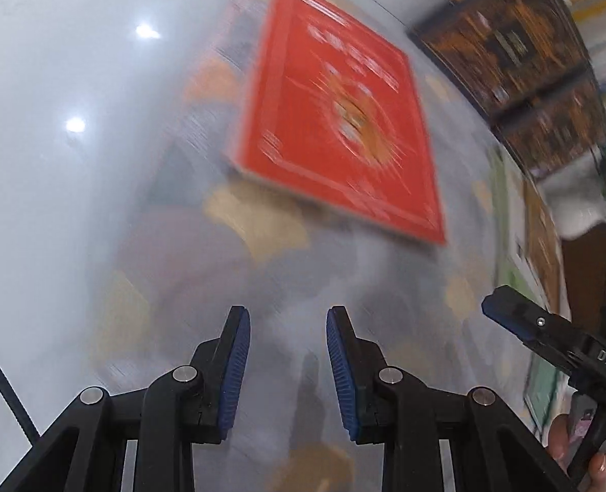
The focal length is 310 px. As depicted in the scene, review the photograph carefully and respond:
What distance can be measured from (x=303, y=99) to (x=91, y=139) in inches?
4.87

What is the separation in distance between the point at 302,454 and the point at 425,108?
32.8 cm

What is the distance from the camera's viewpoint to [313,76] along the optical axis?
0.189 m

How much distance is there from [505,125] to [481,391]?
0.519m

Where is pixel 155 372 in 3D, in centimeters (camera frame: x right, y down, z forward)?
(-6.2, 5.5, 11.6)

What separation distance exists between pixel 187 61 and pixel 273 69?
5.3 centimetres

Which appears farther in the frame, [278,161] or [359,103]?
[359,103]

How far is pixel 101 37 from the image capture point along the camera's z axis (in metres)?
0.126

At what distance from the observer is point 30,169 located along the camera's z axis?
0.099 meters

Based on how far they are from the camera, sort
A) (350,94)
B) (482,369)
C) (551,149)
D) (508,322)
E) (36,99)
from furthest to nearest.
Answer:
(551,149)
(482,369)
(350,94)
(508,322)
(36,99)

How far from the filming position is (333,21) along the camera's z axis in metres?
0.230

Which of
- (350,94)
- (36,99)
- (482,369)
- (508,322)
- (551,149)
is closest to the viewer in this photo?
(36,99)

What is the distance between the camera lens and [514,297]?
17.4cm

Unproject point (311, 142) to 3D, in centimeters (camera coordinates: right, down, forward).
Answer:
(0.5, -5.8, 17.1)

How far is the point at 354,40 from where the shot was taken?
0.238m

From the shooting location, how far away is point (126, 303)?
116mm

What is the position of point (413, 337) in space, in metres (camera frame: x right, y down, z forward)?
(0.078, 0.064, 0.204)

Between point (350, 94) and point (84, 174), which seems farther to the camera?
point (350, 94)

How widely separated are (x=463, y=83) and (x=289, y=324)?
44.5cm

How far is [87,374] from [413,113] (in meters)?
0.301

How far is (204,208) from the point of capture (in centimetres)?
14.1

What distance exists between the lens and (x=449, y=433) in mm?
66
